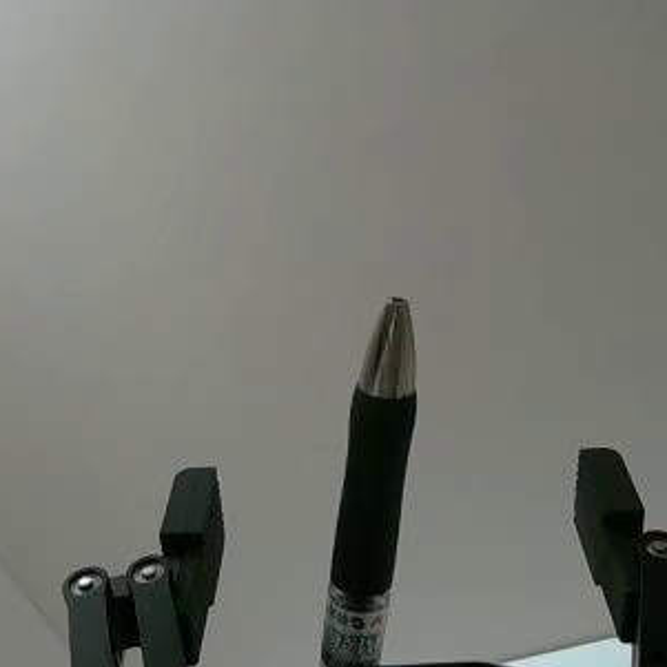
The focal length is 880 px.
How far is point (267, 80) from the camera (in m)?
0.507
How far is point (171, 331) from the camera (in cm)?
62.7
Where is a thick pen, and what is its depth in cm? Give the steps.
Location: (386, 402)
Edge pixels: (343, 482), (403, 490)
Size in the image = √((403 − 343)² + (490 − 482)²) = 61 px
True size ≈ 1.0 cm
Depth = focal length × true size / size in the image = 880 × 1.0 / 61 = 14.4 cm
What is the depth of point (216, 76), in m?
0.520
